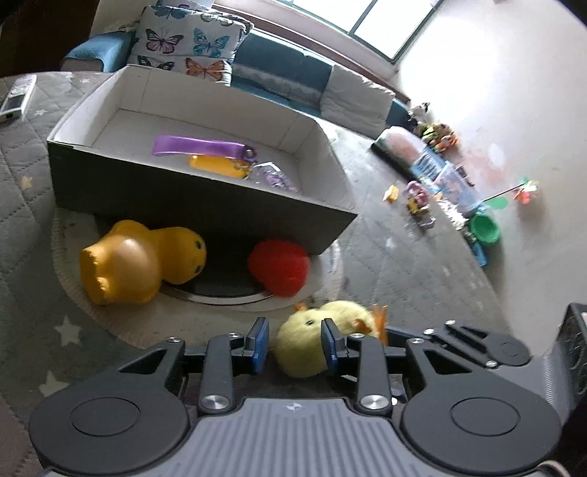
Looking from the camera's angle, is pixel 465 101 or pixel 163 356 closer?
pixel 163 356

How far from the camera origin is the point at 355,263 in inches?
12.47

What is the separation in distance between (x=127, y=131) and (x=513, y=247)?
218.5 cm

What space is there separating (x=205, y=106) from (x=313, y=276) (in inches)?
10.15

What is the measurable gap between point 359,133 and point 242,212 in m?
1.96

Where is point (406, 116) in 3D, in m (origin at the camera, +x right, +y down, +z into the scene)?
(1.003, -1.288, 2.084)

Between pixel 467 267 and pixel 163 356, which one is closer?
pixel 163 356

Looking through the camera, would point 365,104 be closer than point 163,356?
No

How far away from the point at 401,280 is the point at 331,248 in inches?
4.35

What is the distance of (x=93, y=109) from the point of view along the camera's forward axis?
18.3 cm

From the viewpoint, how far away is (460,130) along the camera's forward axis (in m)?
1.86

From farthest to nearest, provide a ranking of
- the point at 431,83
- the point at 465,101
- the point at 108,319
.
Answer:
the point at 431,83 → the point at 465,101 → the point at 108,319

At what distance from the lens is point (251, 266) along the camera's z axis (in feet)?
0.78

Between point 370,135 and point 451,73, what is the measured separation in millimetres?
1211

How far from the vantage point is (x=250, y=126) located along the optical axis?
342 mm

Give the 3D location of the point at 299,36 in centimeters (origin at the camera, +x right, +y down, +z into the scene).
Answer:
(3.3, -174.8, 162.2)

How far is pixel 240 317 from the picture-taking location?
0.21m

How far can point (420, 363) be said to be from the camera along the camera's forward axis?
0.07m

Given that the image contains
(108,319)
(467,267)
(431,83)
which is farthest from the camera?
(431,83)

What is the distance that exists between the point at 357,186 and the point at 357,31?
2.75 metres

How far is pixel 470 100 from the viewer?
5.647ft

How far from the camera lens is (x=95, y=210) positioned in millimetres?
184

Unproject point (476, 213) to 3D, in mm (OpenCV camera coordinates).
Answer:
(1328, -330, 1671)
